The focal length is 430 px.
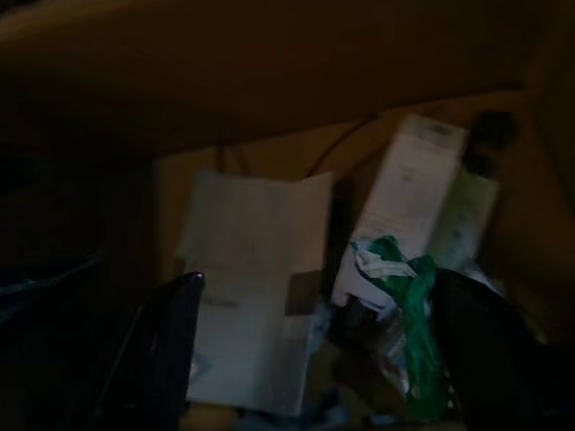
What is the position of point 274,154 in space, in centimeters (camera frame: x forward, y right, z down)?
(40.2, -1.2, -5.7)

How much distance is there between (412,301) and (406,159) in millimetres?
244

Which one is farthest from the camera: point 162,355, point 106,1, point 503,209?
point 503,209

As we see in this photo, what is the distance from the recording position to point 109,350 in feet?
0.232

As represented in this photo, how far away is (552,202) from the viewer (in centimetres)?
33.6

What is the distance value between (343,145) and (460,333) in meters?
0.316

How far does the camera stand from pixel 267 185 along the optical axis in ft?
1.224

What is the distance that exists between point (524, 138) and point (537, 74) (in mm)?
51

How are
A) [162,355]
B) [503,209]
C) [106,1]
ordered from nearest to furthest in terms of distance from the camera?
[162,355]
[106,1]
[503,209]

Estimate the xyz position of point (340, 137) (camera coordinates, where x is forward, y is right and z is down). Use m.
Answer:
(0.395, 0.049, -0.071)

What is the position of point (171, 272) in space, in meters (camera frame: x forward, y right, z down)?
(0.374, -0.102, 0.050)

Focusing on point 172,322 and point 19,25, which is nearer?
point 172,322

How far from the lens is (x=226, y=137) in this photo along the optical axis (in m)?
0.408

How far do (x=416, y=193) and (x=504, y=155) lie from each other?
97 millimetres

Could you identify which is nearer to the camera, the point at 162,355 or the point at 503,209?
the point at 162,355

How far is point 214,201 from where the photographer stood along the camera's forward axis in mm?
370

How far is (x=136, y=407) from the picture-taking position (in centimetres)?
6.4

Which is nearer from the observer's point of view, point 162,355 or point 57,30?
point 162,355

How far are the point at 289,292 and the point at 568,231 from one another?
0.715ft

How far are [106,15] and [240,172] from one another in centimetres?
16.8

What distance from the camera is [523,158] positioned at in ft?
1.157

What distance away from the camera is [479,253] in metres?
0.330

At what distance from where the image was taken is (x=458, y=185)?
0.323 metres
